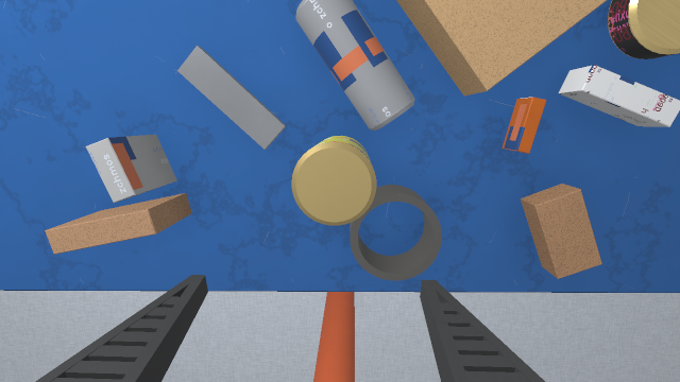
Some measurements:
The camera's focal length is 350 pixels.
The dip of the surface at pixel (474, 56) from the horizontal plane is 0 degrees.
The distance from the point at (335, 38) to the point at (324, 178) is 13cm.
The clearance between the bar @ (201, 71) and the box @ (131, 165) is 7cm.
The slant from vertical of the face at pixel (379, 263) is 1 degree.
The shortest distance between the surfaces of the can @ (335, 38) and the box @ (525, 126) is 11cm.
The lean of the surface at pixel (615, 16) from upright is 0 degrees.
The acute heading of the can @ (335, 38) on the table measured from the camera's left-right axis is 55 degrees.
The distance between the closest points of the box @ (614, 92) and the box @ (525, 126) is 3cm.
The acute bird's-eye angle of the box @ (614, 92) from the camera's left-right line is 21 degrees.
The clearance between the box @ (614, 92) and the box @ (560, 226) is 8cm.
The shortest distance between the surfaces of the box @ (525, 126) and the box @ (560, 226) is 5cm.
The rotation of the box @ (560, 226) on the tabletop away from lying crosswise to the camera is 68 degrees.
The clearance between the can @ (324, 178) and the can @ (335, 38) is 2cm.
